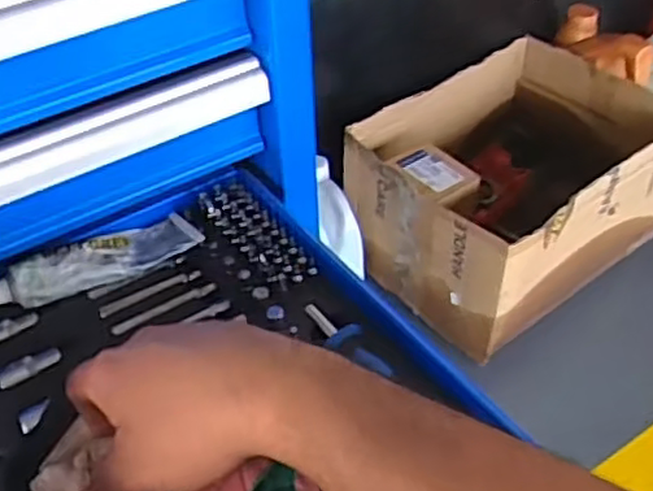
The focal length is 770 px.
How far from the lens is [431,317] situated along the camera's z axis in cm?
120.3

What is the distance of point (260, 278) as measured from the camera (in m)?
0.492

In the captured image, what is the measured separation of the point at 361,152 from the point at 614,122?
42.3cm

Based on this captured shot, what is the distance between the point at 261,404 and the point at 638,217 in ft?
3.563

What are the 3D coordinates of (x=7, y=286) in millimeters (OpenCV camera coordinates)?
(-200, 26, 485)

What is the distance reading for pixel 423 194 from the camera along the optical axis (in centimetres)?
109.5

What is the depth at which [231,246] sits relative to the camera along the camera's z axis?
1.712 ft

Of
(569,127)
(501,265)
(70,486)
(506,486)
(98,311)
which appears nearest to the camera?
(506,486)

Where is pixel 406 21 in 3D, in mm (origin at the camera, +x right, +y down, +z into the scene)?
(122, -336, 1201)

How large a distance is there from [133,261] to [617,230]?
94.1cm

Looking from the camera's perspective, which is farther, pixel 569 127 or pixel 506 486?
pixel 569 127

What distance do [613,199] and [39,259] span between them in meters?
0.896

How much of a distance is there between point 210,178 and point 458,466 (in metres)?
0.337

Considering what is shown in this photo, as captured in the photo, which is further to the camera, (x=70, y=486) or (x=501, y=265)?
(x=501, y=265)

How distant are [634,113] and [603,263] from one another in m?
0.239

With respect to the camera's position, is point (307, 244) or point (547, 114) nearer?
point (307, 244)

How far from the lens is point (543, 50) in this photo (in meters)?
1.411

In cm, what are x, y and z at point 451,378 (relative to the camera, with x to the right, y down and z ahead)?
(7.0, 7.4, 42.5)

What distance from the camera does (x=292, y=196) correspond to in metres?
0.548

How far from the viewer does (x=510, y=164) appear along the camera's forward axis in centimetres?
141.3

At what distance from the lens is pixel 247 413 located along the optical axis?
0.305 m

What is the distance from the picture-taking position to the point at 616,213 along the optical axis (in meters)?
1.157

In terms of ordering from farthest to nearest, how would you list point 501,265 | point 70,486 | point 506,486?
point 501,265 > point 70,486 > point 506,486
